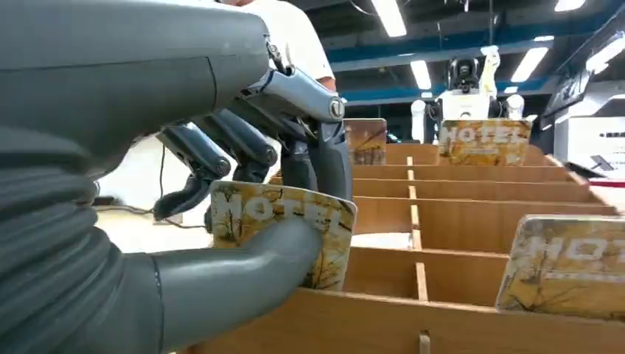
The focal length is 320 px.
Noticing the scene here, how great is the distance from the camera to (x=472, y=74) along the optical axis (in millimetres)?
1893

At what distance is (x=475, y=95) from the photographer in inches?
70.96
